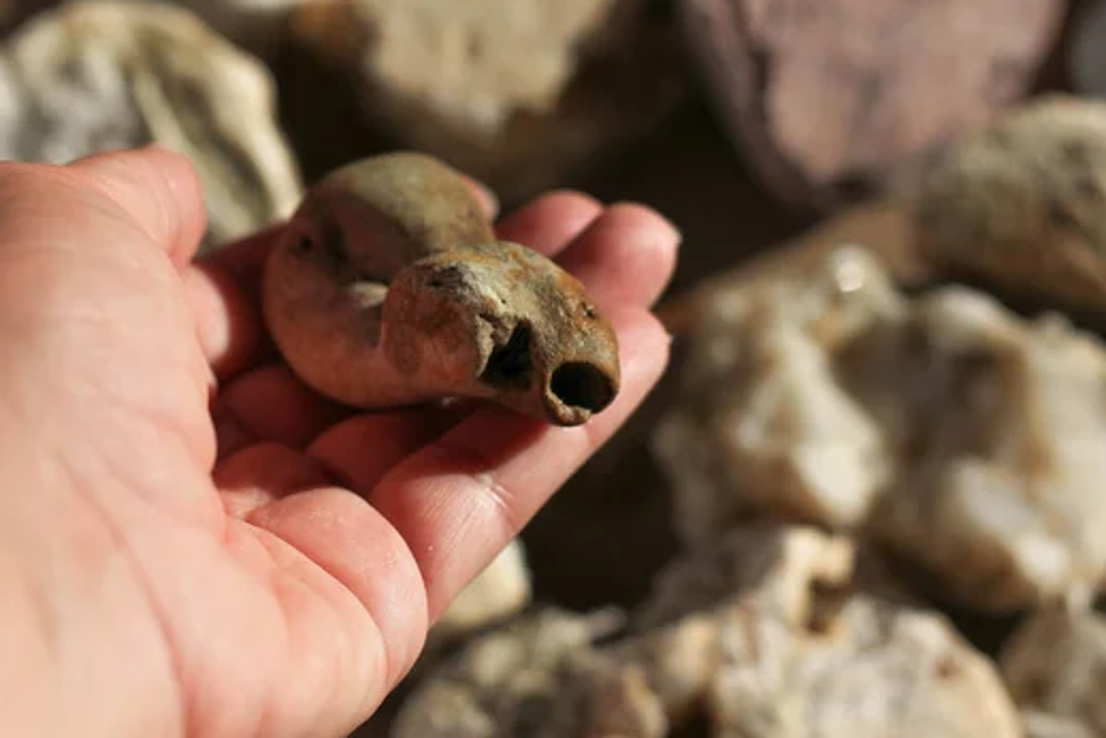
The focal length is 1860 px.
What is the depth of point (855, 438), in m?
0.415
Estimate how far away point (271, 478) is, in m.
0.309
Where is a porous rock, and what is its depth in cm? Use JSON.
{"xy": [506, 56], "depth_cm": 49.1}
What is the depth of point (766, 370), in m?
0.421
